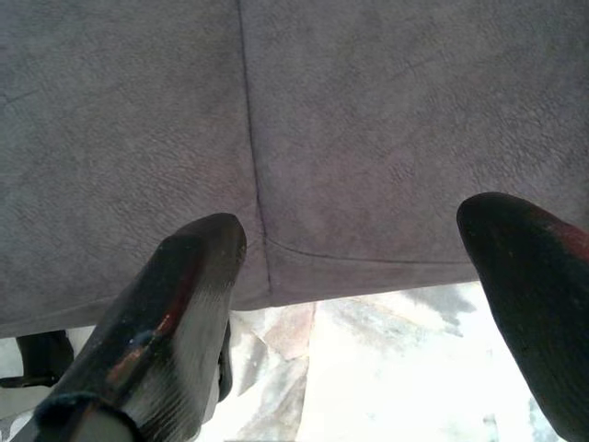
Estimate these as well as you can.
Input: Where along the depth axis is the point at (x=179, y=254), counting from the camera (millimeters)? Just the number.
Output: 69
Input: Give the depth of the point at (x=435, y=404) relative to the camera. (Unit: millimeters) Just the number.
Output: 675
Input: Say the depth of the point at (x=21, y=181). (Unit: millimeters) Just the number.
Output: 211
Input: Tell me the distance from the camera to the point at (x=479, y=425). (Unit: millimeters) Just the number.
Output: 677
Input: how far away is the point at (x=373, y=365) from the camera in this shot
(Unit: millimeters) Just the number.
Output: 671
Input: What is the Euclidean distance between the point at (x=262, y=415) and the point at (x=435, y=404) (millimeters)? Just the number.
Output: 319
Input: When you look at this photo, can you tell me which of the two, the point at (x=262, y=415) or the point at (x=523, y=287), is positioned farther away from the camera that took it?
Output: point at (x=262, y=415)
